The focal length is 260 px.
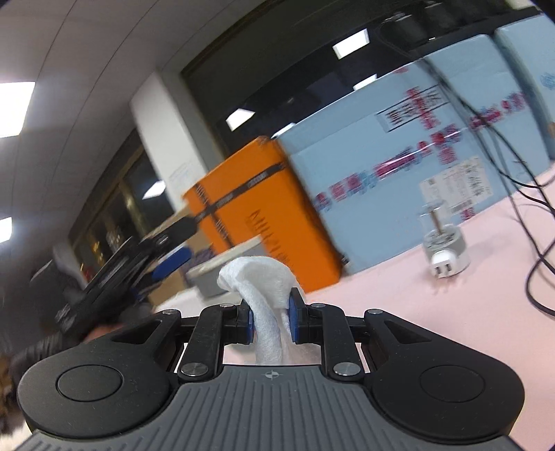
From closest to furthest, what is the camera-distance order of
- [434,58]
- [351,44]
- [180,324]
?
[180,324]
[434,58]
[351,44]

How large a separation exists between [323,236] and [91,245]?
4.642m

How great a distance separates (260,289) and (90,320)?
0.195 m

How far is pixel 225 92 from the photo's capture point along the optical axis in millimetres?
2375

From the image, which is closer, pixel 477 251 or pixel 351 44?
pixel 477 251

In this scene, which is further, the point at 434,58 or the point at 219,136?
the point at 219,136

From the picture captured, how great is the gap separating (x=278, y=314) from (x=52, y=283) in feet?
0.766

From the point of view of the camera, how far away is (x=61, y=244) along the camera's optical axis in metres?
3.873

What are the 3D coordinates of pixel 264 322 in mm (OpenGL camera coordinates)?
(-2, -38, -104)

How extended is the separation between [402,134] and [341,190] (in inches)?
5.88

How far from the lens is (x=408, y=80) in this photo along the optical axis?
34.1 cm

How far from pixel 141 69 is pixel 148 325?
2.693 m

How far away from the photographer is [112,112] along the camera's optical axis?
2.211 m

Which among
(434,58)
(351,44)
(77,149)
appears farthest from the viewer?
(77,149)

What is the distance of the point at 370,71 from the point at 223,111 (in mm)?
1533

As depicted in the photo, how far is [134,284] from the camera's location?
9.04 inches

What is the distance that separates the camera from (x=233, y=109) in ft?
7.884

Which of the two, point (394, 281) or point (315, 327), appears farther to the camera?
point (394, 281)

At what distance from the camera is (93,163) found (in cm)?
281.6

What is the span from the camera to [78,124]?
6.445ft

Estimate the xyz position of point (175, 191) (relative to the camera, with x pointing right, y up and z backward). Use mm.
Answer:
(-865, 374, -2250)

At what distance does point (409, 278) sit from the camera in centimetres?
32.0

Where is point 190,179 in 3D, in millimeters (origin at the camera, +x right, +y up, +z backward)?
(-690, 455, -2160)
